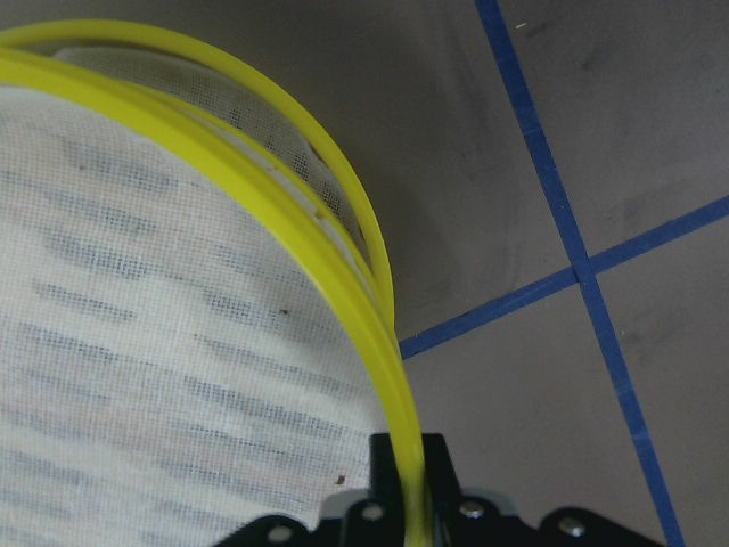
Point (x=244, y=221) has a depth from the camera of 6 inches.
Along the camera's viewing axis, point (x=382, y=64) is 10 inches out.
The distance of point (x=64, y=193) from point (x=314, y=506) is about 5 inches.
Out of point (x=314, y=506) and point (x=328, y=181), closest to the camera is point (x=314, y=506).
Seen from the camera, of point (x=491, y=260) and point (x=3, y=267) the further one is point (x=491, y=260).
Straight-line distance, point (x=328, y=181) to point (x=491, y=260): 4 inches.
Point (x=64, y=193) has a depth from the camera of 6 inches.
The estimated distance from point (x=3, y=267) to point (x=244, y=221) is 3 inches.
